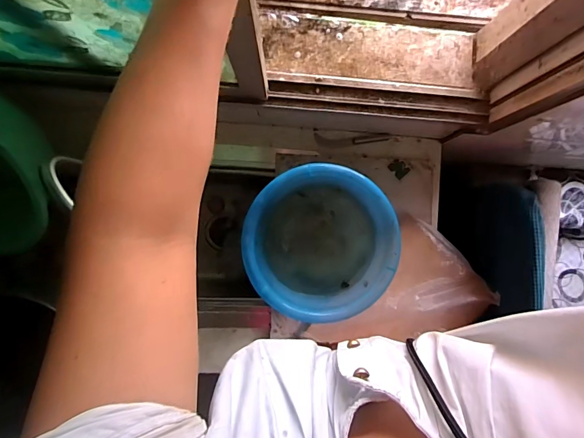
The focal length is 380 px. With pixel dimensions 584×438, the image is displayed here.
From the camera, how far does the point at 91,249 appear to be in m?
0.22

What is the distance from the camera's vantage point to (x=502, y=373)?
22.3 cm

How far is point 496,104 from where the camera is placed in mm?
706

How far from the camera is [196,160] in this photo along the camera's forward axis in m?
0.27

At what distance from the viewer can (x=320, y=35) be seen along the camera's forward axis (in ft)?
2.42

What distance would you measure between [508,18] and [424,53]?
15.8 cm

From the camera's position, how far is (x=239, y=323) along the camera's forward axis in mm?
908

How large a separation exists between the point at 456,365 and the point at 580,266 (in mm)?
1335

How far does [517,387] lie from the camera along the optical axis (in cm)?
20.6

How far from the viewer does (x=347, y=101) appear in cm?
73.4

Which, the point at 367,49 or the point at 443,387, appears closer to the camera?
the point at 443,387

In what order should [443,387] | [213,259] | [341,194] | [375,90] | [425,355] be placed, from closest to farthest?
[443,387]
[425,355]
[375,90]
[341,194]
[213,259]

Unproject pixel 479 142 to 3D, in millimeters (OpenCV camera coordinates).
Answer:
(568, -233, 1093)

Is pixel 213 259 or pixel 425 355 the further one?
pixel 213 259

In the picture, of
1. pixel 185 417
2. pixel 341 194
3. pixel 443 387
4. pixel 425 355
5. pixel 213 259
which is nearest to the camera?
pixel 185 417

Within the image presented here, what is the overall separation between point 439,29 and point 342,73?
221 millimetres

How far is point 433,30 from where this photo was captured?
74.1 cm

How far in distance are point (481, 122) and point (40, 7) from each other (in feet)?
2.38

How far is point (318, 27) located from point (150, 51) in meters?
0.57

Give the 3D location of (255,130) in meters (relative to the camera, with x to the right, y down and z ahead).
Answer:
(-0.078, -0.196, 0.845)

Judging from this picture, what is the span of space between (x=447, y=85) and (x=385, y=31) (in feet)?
0.54

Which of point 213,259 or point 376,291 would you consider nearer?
point 376,291

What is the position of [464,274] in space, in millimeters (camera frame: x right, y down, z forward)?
(398, 127, 832)
